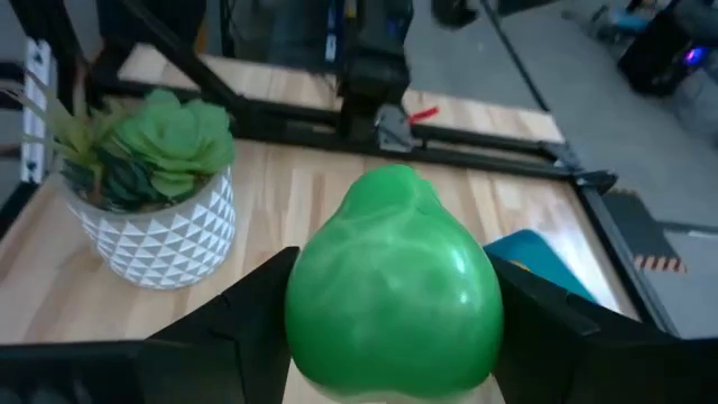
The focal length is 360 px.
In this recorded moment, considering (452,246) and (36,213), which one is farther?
(36,213)

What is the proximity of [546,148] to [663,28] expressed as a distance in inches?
126.00

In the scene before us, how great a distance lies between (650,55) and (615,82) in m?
0.286

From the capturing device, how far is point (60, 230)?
376 mm

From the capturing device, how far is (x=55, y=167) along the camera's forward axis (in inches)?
16.52

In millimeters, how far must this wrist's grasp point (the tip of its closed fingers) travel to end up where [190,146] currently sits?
238

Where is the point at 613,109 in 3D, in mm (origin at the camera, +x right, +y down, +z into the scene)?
(1872, -669, 2658)

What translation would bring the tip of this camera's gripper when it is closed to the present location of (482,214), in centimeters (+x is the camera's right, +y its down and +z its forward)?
(16.6, 0.1, 40.7)

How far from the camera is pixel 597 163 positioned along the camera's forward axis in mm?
2194

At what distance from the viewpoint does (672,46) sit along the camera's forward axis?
8.797 feet

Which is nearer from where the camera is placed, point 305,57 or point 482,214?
point 482,214

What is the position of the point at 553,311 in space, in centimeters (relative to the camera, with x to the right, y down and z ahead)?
(3.6, 2.0, 6.7)

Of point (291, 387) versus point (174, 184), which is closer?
point (174, 184)

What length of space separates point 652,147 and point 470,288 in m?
3.101

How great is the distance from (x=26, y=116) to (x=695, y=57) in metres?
3.787

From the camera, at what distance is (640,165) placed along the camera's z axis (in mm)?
2272

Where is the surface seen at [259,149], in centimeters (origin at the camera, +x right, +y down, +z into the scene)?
(-13.4, -7.0, 50.6)

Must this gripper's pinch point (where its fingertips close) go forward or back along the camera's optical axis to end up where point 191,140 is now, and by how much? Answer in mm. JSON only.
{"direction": "forward", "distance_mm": 183}

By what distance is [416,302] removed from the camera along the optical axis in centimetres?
6.7

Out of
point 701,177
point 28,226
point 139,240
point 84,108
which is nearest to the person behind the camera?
point 84,108

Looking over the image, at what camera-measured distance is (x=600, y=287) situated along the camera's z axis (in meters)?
0.477

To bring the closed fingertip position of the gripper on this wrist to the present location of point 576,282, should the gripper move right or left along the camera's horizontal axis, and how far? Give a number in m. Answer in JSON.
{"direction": "right", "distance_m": 0.226}

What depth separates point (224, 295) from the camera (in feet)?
0.246

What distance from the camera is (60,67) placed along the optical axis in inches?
16.18

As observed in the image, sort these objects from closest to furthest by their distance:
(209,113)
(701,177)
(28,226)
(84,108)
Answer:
(84,108), (209,113), (28,226), (701,177)

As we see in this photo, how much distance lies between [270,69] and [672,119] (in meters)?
3.349

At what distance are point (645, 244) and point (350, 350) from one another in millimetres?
2227
